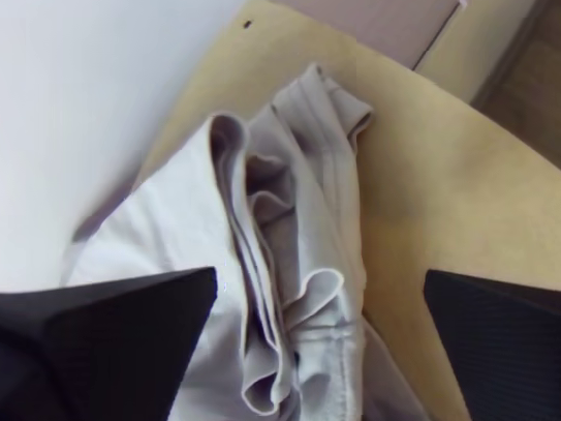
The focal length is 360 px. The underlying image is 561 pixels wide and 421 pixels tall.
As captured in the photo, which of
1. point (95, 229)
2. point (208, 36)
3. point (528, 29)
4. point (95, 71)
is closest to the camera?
point (95, 71)

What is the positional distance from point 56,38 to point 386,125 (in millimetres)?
235

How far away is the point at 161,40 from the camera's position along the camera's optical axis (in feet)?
0.836

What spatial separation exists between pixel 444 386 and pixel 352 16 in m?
0.384

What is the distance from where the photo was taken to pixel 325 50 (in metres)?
0.177

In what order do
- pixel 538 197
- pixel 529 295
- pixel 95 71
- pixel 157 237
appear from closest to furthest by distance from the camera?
1. pixel 529 295
2. pixel 538 197
3. pixel 157 237
4. pixel 95 71

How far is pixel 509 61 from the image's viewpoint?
0.804 meters

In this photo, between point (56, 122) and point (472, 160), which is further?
point (56, 122)

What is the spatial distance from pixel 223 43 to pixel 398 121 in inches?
5.77

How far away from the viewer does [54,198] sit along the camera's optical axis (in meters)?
0.276

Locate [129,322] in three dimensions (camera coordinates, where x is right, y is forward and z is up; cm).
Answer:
(-3.2, 6.8, -2.4)

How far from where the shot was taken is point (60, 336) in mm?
49

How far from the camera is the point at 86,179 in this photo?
0.946 feet

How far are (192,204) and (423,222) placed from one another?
3.66 inches

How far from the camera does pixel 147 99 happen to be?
0.923 ft

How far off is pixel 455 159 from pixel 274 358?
0.107 meters

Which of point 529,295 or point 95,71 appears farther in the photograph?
point 95,71

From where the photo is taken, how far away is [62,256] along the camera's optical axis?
0.317 m

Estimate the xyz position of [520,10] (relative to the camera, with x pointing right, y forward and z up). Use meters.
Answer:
(0.605, 0.651, 0.512)

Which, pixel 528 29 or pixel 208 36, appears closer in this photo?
pixel 208 36

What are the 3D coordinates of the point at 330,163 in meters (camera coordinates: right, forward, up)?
(0.020, 0.144, 0.019)

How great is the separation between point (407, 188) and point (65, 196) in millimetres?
288

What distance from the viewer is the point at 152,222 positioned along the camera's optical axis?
15.5 centimetres
